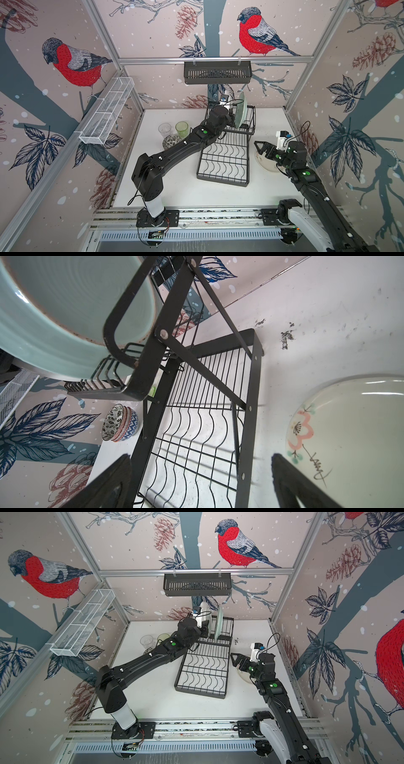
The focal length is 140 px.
Q1. Q: how far are the fingertips from the flowered plate seen at 350,430? I need it in cm. No need to be exact.
A1. 22

